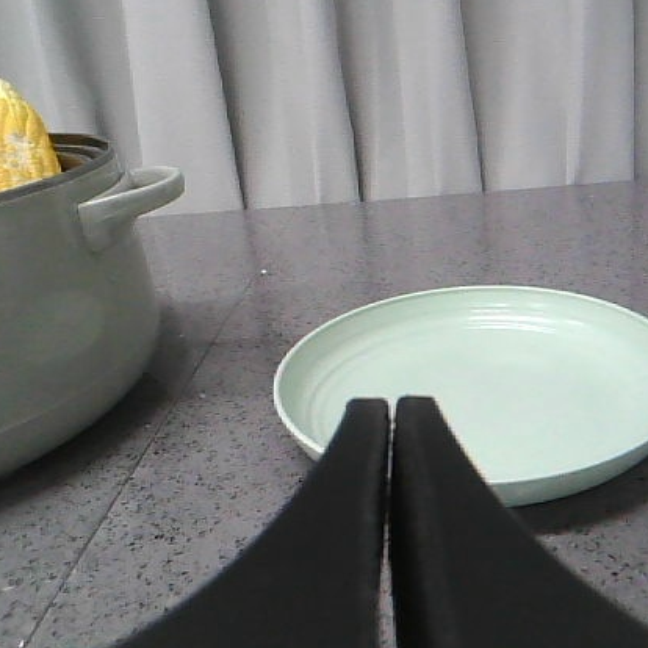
Suppose a sheet of paper hides the photo's right half. Would most of the light green plate at column 558, row 387 be hidden?
yes
If you kept only the pixel columns with index below width / 2, would the light green plate at column 558, row 387 still be visible?
no
